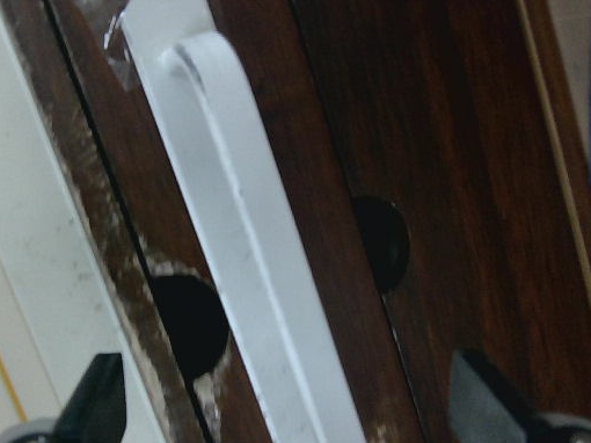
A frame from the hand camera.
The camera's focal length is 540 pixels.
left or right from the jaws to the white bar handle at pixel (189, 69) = Left
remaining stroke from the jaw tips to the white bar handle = 8 millimeters
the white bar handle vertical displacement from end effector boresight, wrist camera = 81 millimeters up
